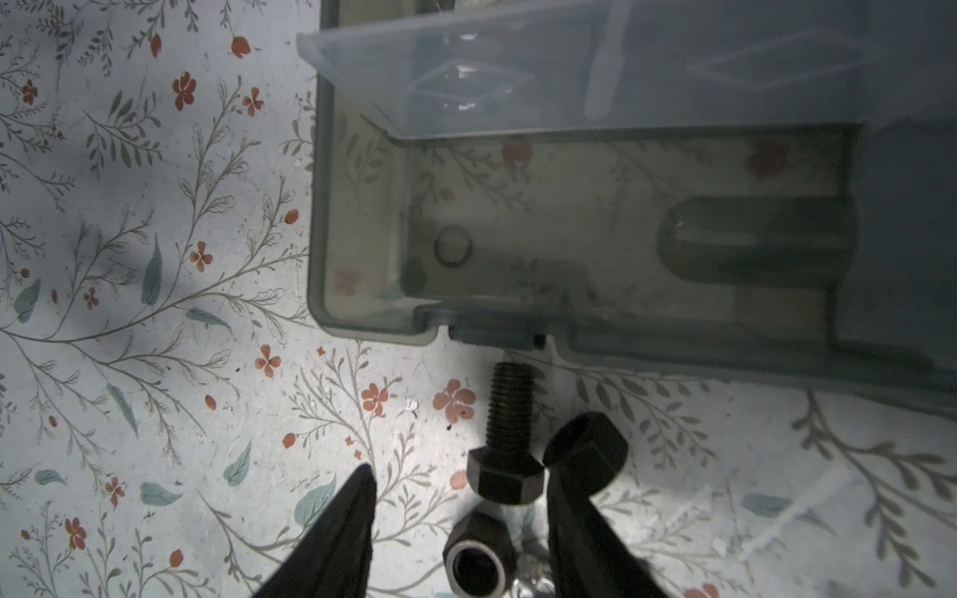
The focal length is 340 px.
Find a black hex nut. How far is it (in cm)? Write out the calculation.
Pixel: (480, 551)
Opposite edges: (442, 554), (515, 554)
Span in the image = 515 - 442 = 73 px
Actual span ~ 2.6 cm
Distance from the camera = focal length * actual span / span in the image = 340 * 2.6 / 73 = 12.1 cm
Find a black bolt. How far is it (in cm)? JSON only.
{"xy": [506, 474], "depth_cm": 10.7}
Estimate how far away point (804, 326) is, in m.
0.102
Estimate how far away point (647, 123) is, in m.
0.105
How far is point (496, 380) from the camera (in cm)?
11.9
